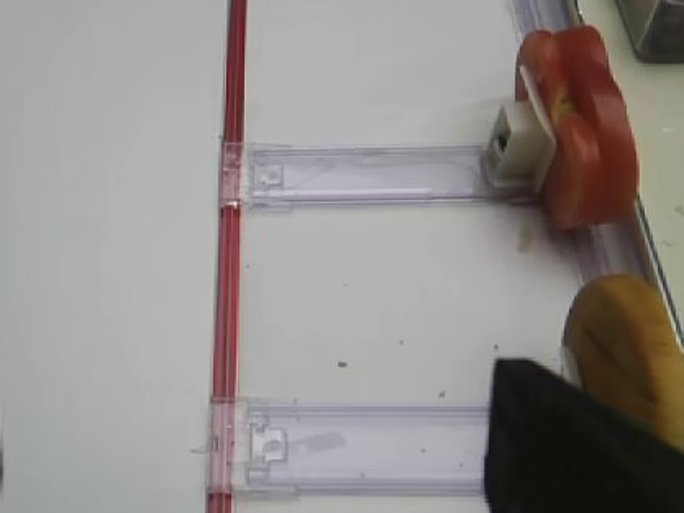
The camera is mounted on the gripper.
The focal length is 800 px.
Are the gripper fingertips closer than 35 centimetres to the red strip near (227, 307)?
Yes.
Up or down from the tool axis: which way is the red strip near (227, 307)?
Down.
